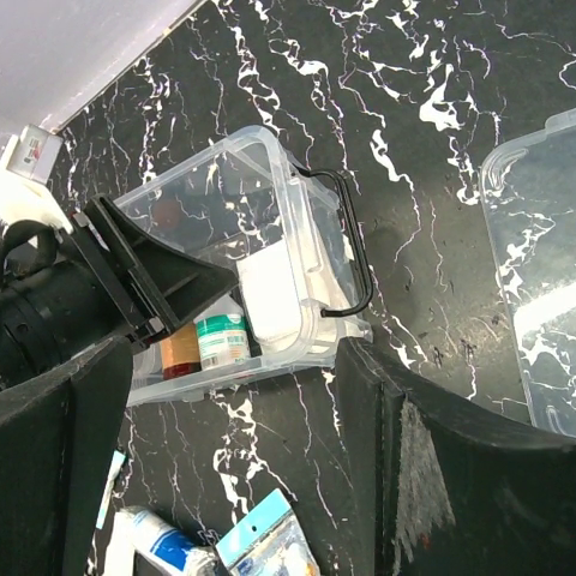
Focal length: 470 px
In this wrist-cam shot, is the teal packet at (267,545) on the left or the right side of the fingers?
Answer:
right
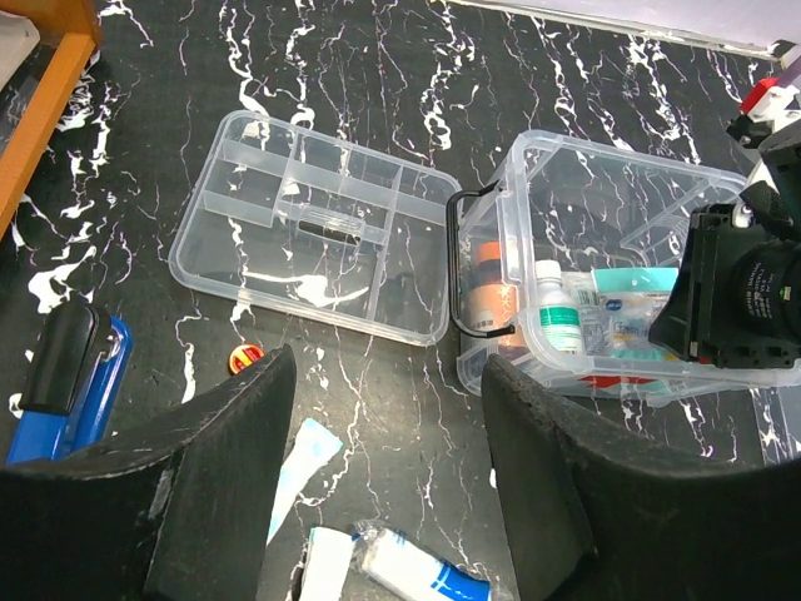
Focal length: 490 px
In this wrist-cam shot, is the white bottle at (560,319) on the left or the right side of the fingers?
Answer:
right
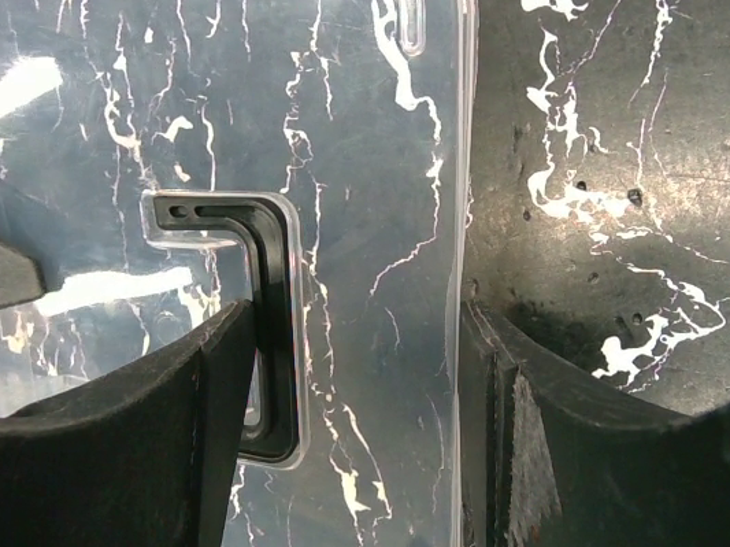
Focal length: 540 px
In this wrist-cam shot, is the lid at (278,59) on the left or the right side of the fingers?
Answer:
left
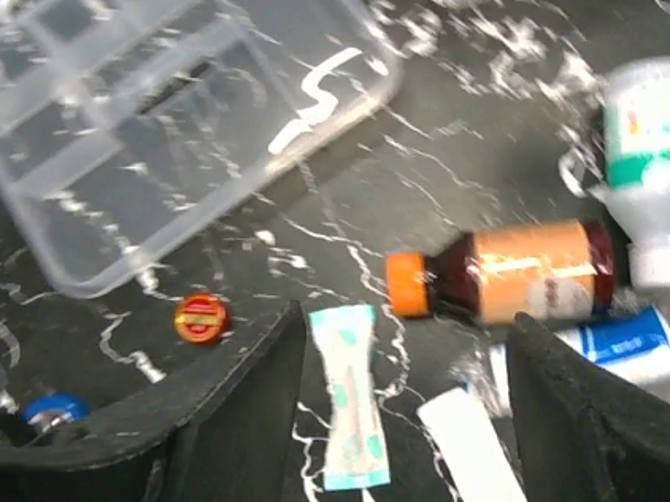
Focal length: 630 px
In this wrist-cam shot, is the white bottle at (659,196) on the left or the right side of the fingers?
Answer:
right
